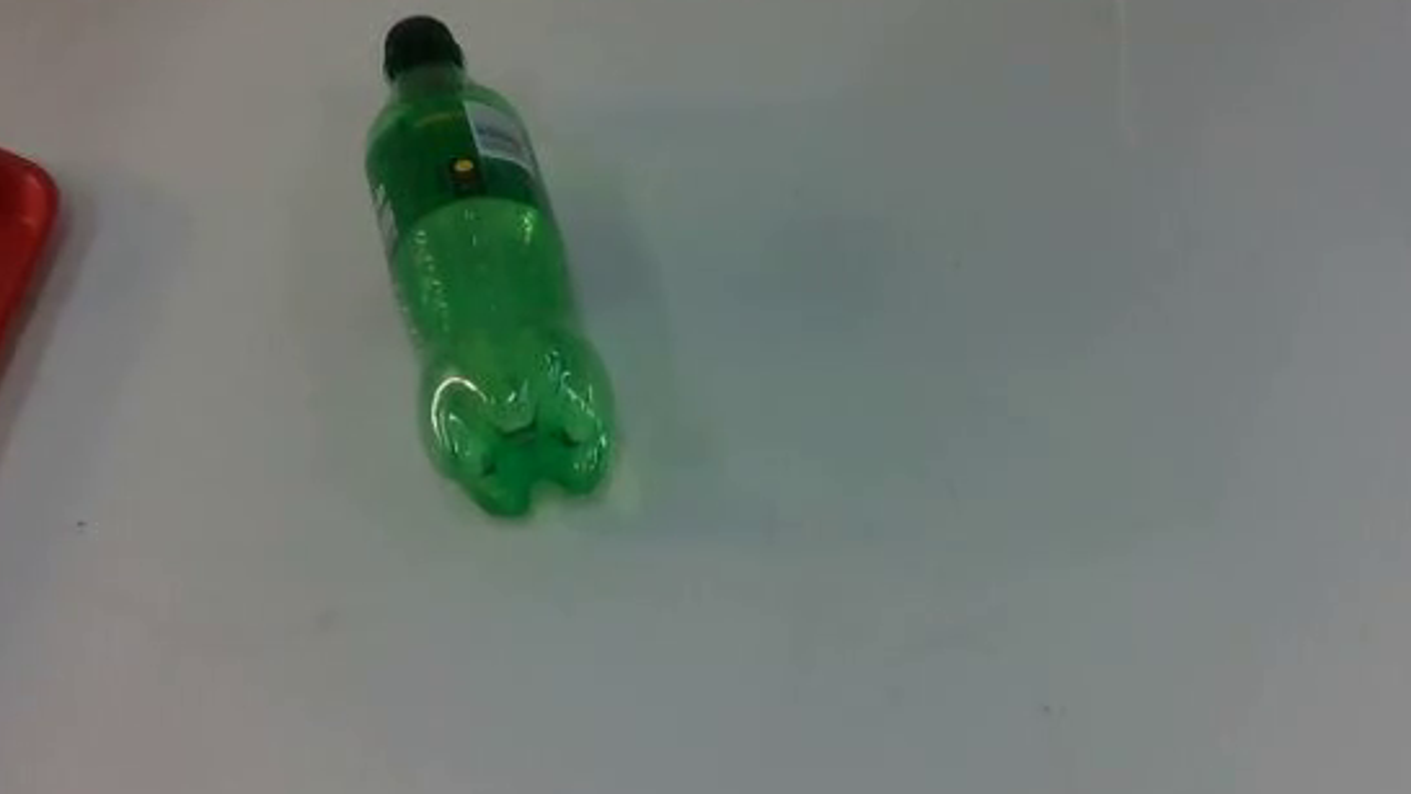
Question: Judging by the image, how wide do you think the bottle at pixel (515, 389) is, in centimeters?
Answer: 5.6 cm

Question: What's the distance from my viewpoint to the bottle at pixel (515, 389), in centimeters?
Answer: 48.1 cm, roughly.

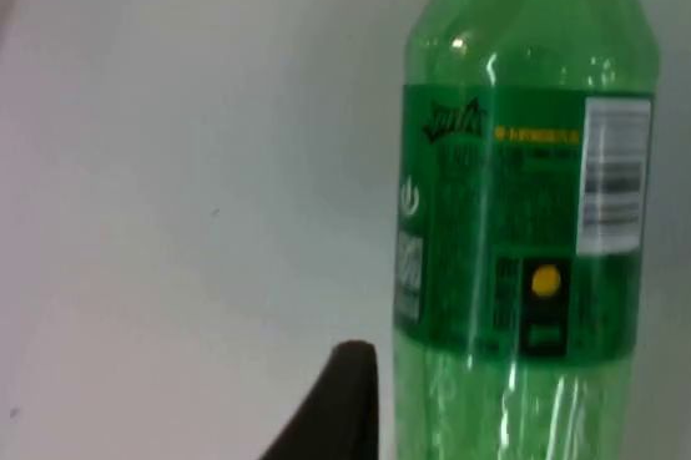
Question: Judging by the image, how wide do you think the bottle label at pixel (521, 183) is, in centimeters?
Answer: 5.4 cm

Question: What's the distance from my viewpoint to the bottle label at pixel (521, 183), in centimeters?
Answer: 16.0 cm, roughly.

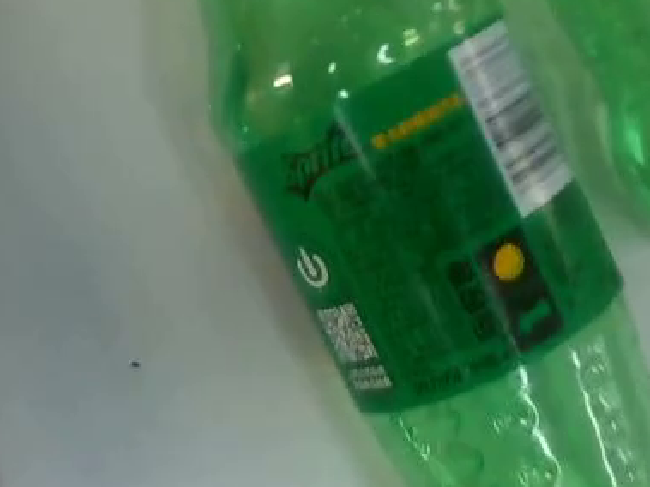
Question: What's the distance from my viewpoint to the bottle label at pixel (429, 216), in centimeters?
Answer: 18.9 cm, roughly.

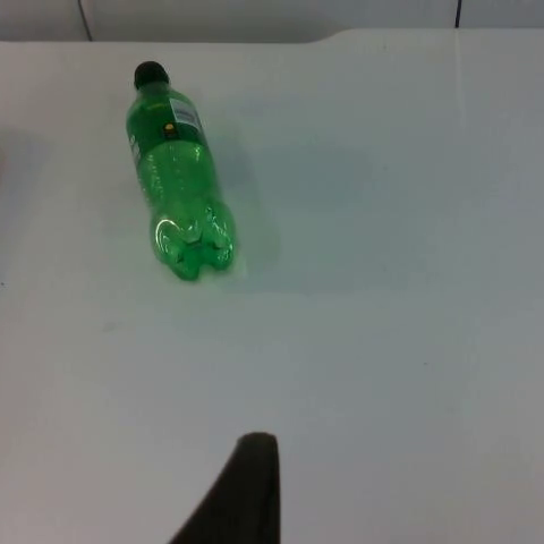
Question: What's the distance from my viewpoint to the bottle at pixel (192, 223), in centimeters?
Answer: 48.2 cm, roughly.

